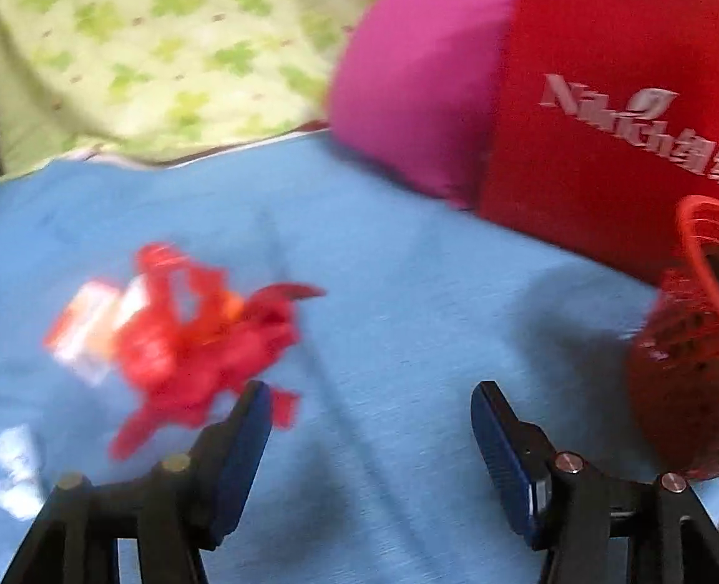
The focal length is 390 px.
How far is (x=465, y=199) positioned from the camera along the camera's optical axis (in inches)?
17.27

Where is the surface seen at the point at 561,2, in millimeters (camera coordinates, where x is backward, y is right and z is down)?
(-219, 167, -243)

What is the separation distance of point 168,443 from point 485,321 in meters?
0.265

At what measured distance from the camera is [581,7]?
208 mm

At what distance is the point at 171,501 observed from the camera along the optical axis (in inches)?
2.44

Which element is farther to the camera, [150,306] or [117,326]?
[117,326]

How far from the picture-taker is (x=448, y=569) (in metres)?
0.169

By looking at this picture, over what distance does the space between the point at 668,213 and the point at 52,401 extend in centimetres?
58.9

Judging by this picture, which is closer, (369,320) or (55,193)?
(369,320)

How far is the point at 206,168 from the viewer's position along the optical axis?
22.58 inches

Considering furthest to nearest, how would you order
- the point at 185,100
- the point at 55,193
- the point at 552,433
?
the point at 185,100
the point at 55,193
the point at 552,433

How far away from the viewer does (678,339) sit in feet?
0.607

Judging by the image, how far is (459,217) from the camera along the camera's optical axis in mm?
425

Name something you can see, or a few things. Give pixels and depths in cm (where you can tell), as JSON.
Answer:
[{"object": "small white scrap", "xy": [15, 467]}, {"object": "blue cloth", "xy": [402, 299], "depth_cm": 32.6}, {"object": "pink pillow", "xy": [420, 80], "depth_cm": 40.2}, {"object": "red paper bag", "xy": [651, 111], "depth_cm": 22.3}, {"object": "green clover-print quilt", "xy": [171, 5], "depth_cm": 61.2}]

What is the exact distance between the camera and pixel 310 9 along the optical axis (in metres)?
0.692

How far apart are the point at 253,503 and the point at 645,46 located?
43.4cm

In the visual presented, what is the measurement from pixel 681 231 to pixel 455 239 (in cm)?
24.0

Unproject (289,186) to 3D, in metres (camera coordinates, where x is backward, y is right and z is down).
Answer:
(-0.493, -0.093, -0.141)
